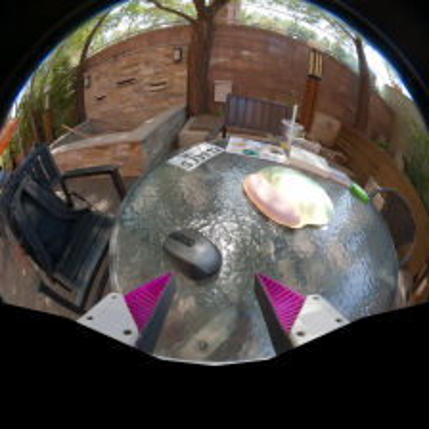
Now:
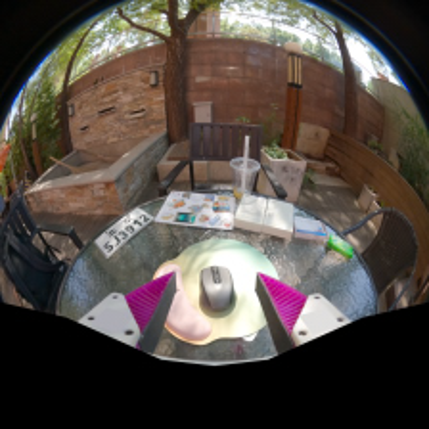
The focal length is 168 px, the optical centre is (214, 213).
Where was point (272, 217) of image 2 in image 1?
[314, 162]
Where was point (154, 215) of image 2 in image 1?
[223, 148]
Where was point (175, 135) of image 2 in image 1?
[194, 108]
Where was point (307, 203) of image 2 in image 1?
hidden
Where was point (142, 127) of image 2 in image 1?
[162, 99]
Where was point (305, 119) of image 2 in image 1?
[320, 109]
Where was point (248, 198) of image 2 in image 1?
[294, 148]
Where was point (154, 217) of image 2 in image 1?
[224, 149]
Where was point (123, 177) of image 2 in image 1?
[149, 139]
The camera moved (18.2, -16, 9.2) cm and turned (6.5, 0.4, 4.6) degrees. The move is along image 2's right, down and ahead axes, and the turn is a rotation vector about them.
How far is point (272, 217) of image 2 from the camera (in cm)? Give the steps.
Same point in image 1: (314, 162)
Lens distortion: too large to triangulate
Estimated depth ≈ 41.6 cm
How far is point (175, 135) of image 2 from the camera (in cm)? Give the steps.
Same point in image 1: (194, 108)
Lens distortion: too large to triangulate
Estimated depth ≈ 271.7 cm
